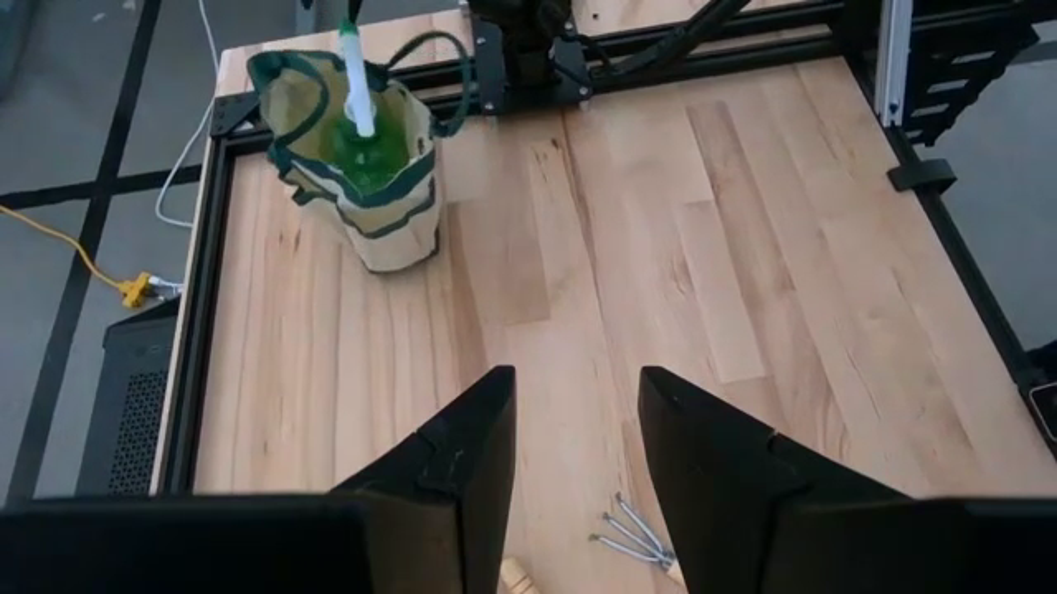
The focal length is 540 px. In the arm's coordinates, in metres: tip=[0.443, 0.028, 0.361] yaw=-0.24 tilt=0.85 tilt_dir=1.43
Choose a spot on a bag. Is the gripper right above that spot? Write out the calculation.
Bag: at (387, 220)
Going straight down, the gripper lands at: (599, 541)
Error right in the picture ≈ -0.160 m
Error up in the picture ≈ 0.234 m
Picture right, in the arm's axes = (cos(yaw), sin(yaw)) = (cos(-0.24), sin(-0.24)) = (0.971, -0.238)
Picture up, in the arm's axes = (-sin(yaw), cos(yaw)) = (0.238, 0.971)
Move = error right × picture right + error up × picture up = -0.160 × (0.971, -0.238) + 0.234 × (0.238, 0.971) = (-0.100, 0.265) m
Target = tip + move = (0.443, 0.028) + (-0.100, 0.265) = (0.343, 0.293) m
Length of the move = √((-0.100)² + 0.265²) = 0.283 m
Lined up (within 0.02 m)? 0.283 ≥ 0.02, so no
